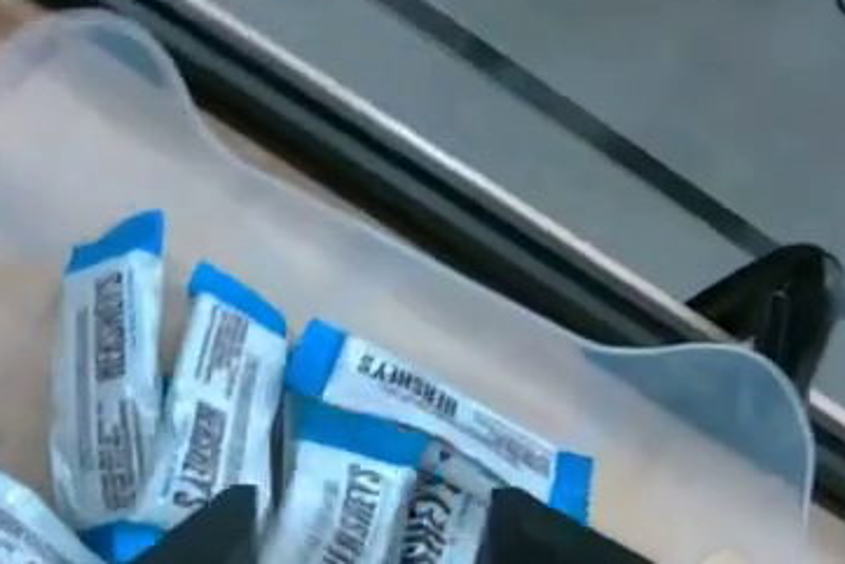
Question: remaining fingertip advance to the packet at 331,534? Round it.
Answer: Around 7 cm.

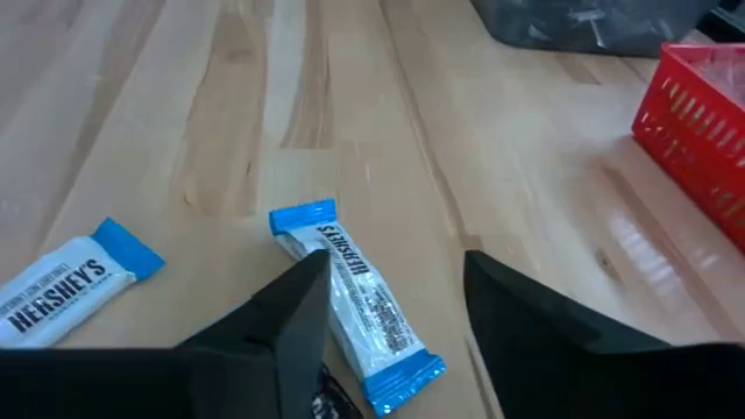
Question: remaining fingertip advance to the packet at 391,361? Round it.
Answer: Around 1 cm.

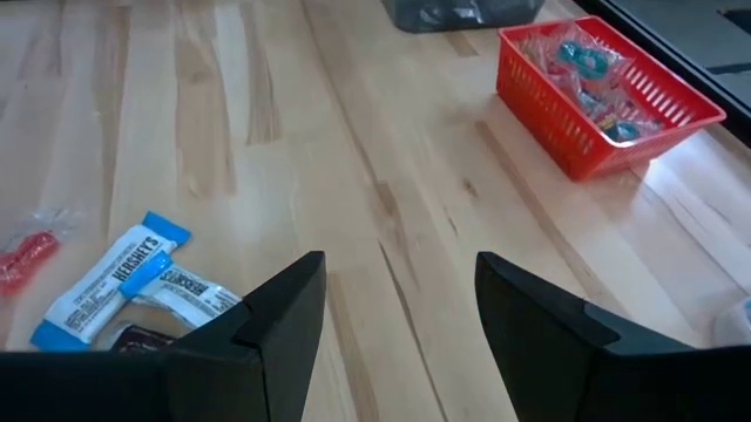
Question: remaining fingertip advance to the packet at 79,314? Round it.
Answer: Around 8 cm.

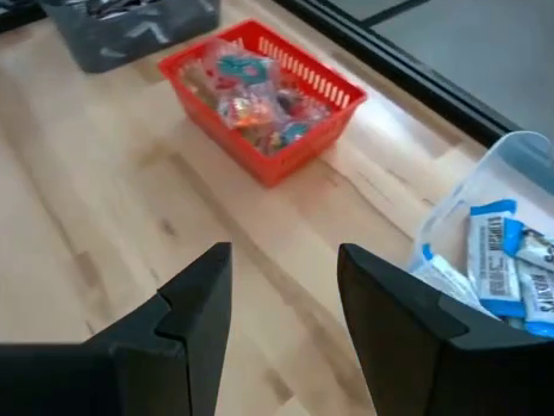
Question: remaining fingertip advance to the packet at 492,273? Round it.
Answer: Around 13 cm.

